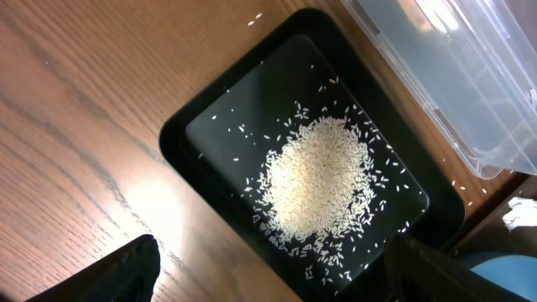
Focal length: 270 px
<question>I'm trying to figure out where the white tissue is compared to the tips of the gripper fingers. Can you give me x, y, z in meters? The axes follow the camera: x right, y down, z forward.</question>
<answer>(0.306, 0.047, 0.233)</answer>
